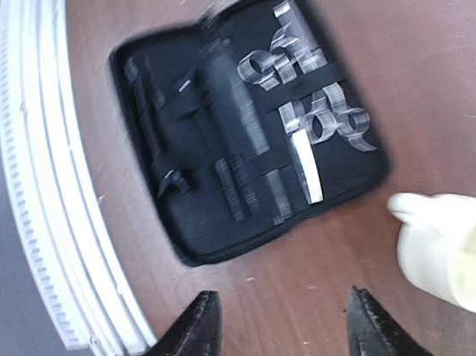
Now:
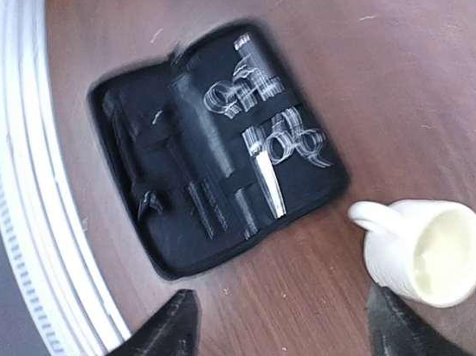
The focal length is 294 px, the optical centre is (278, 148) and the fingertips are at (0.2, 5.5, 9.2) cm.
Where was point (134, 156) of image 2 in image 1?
[157, 128]
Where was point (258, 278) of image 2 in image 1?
[285, 268]
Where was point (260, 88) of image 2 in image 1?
[300, 60]
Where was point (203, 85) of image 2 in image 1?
[238, 54]
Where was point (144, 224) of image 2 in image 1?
[164, 202]
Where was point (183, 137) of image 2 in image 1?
[212, 109]
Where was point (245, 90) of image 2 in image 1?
[284, 61]
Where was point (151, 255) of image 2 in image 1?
[171, 239]
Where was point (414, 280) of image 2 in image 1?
[453, 282]
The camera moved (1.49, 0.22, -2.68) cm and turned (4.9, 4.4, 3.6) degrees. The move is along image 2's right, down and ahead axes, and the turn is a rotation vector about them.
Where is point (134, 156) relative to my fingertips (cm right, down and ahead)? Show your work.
Match in image 1: (157, 128)
Lens distortion: too large to triangulate
Estimated depth ≈ 25.9 cm
Right of the camera ≈ -13.8 cm
Down from the camera ≈ 0.8 cm
From the fingertips = (right, down, depth) − fingertips = (-13.8, 0.8, 25.9) − (0.2, 5.5, 9.2) = (-14.0, -4.7, 16.7) cm
Between the fingers? no
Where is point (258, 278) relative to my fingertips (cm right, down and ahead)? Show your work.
Match in image 1: (285, 268)
Lens distortion: too large to triangulate
Estimated depth ≈ 27.2 cm
Right of the camera ≈ -2.0 cm
Down from the camera ≈ 12.9 cm
From the fingertips = (right, down, depth) − fingertips = (-2.0, 12.9, 27.2) − (0.2, 5.5, 9.2) = (-2.2, 7.4, 18.0) cm
Between the fingers? no
